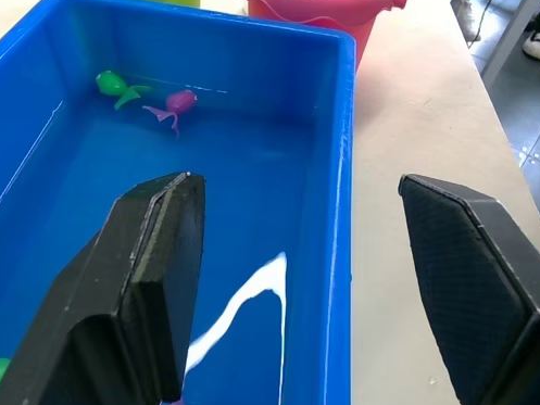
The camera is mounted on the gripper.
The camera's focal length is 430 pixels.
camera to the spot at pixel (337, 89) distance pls About 0.228 meters.
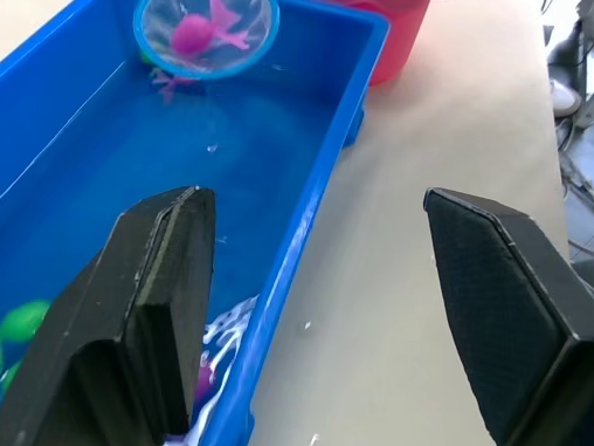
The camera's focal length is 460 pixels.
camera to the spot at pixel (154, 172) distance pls About 0.285 meters.
